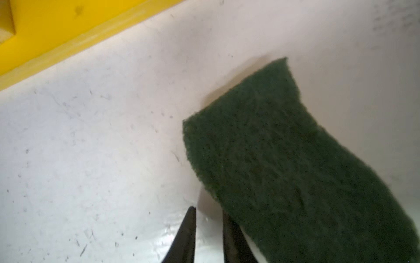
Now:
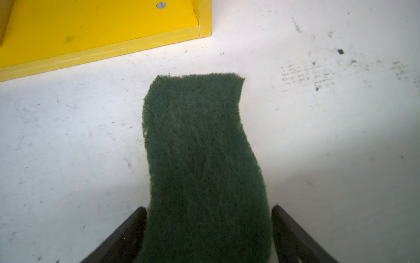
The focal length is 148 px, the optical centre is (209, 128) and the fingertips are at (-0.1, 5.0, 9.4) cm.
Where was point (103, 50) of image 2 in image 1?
[120, 20]
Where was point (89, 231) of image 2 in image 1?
[154, 216]
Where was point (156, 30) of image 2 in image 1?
out of view
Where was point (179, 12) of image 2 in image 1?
out of view
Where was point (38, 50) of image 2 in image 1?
[55, 34]
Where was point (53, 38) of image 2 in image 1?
[64, 14]
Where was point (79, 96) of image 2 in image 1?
[110, 83]
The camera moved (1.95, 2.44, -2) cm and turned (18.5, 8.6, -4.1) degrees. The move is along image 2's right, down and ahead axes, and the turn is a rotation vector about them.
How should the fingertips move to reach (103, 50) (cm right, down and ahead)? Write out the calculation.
Same point in image 1: (120, 20)
Lens distortion: small
With the camera's turn undone = (120, 20) rotated by (-18.5, -8.6, 4.1) degrees = (112, 69)
Disparity in y = 69 - 50 = 19 px
Pixels from centre = 69 - 128 = -59 px
Depth = (focal length * move down - pixels from centre * move ahead) / disparity = (148 * 2.44 - (-59) * (-2)) / 19 = (361.12 - 118) / 19 = 243.12 / 19 = 12.8 cm
Right of the camera ~ -9.2 cm
Down from the camera ~ -6.3 cm
Offset = (right, down, depth) - fingertips = (-9.2, -6.3, 12.8) - (-0.1, 5.0, 9.4) = (-9.1, -11.3, 3.4) cm
Between the fingers? no
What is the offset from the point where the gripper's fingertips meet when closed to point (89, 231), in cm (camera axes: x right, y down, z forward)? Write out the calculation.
Same point in image 1: (154, 216)
Lens distortion: small
With the camera's turn undone = (154, 216) rotated by (-18.5, -8.6, 4.1) degrees = (92, 306)
Disparity in y = 306 - 231 = 75 px
Pixels from centre = 306 - 128 = 178 px
Depth = (focal length * move down - pixels from centre * move ahead) / disparity = (148 * 2.44 - 178 * (-2)) / 75 = (361.12 - (-356)) / 75 = 717.12 / 75 = 9.6 cm
Right of the camera ~ -7.8 cm
Down from the camera ~ 6.2 cm
Offset = (right, down, depth) - fingertips = (-7.8, 6.2, 9.6) - (-0.1, 5.0, 9.4) = (-7.7, 1.2, 0.2) cm
Between the fingers? no
